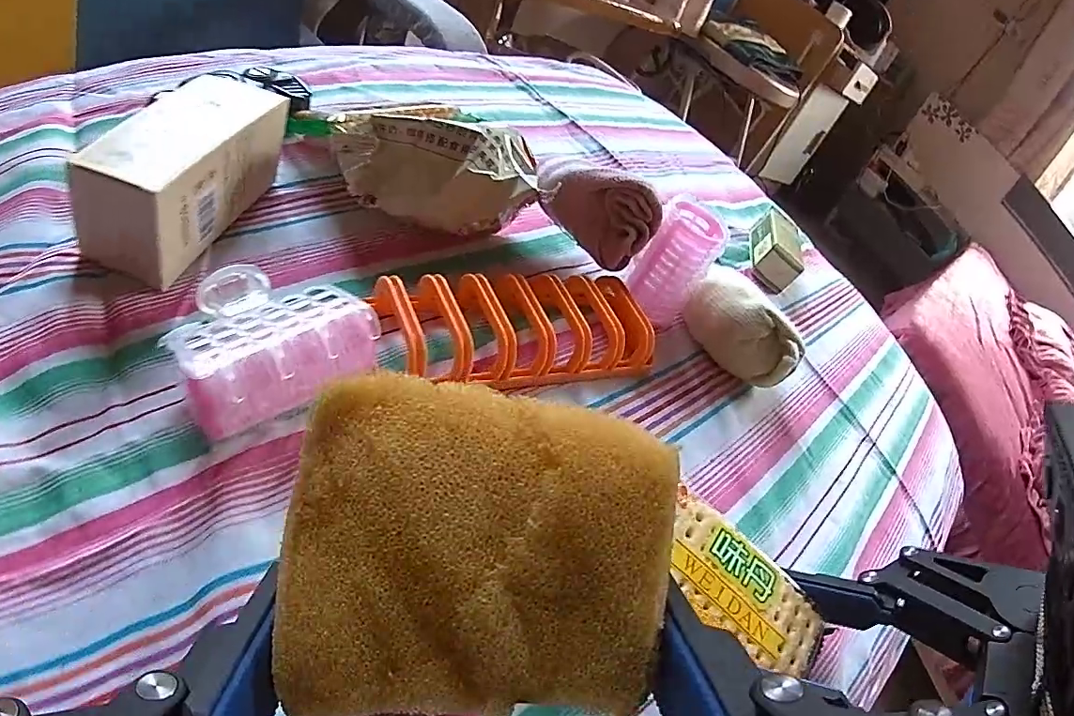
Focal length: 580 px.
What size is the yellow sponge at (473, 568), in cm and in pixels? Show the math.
Real size ≈ 5.6 cm
Edges: (457, 712), (495, 392)
Size in the image = sqrt((495 - 457)^2 + (712 - 392)^2) = 322 px
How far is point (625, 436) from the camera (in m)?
0.10
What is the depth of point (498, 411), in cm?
9.9
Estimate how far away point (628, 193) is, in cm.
24.8
